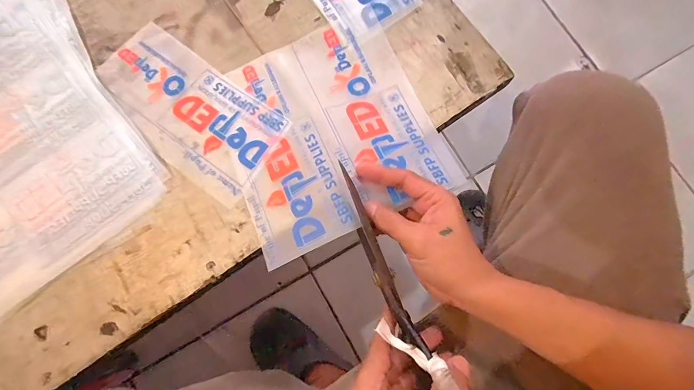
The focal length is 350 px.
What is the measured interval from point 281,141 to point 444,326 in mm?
251

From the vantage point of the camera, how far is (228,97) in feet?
1.32

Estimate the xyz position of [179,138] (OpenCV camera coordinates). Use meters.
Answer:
(-0.185, -0.063, 0.392)

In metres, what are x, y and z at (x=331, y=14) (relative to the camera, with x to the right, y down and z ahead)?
(-0.018, -0.209, 0.410)

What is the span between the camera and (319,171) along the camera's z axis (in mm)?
354

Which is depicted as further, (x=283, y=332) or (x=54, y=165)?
(x=283, y=332)

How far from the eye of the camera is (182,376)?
66.8 centimetres

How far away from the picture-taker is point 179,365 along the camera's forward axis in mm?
674

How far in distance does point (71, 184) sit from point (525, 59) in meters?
0.99

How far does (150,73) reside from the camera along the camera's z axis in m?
0.41

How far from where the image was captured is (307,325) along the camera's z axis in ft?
2.28

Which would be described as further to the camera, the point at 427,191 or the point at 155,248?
the point at 155,248

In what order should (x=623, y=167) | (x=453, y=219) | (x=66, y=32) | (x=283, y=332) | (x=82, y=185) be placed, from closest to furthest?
(x=453, y=219)
(x=623, y=167)
(x=82, y=185)
(x=66, y=32)
(x=283, y=332)

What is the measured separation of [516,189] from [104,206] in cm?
42.7

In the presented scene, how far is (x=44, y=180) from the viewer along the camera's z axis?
14.62 inches

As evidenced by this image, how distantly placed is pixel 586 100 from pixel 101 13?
554mm

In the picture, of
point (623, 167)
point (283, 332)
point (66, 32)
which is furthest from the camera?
point (283, 332)

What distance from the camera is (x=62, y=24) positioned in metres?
0.42

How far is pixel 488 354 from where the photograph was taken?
1.110 ft

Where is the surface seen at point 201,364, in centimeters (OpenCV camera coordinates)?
(-28.1, 32.8, 68.5)

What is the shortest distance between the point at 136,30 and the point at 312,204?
315 millimetres

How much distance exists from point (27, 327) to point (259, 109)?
1.037 feet

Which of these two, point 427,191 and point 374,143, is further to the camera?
point 374,143
